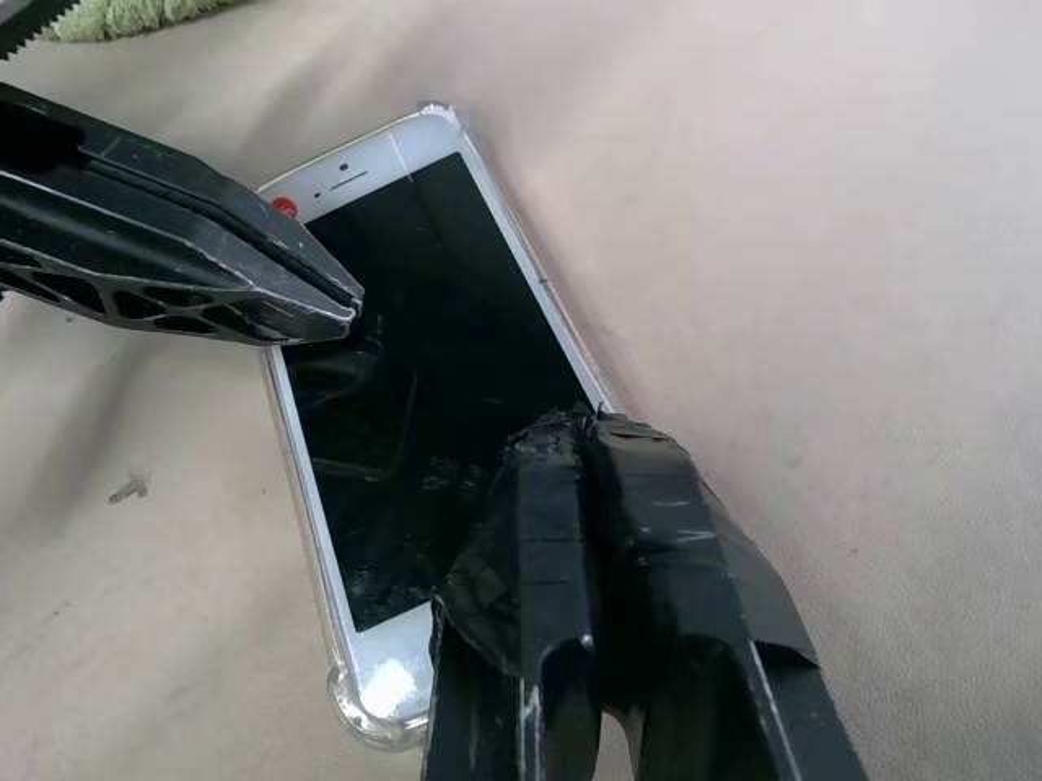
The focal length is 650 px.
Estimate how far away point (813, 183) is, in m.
0.120
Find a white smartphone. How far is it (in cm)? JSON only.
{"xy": [399, 414], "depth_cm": 11.3}
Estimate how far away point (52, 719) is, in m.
0.109
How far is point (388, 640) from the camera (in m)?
0.096
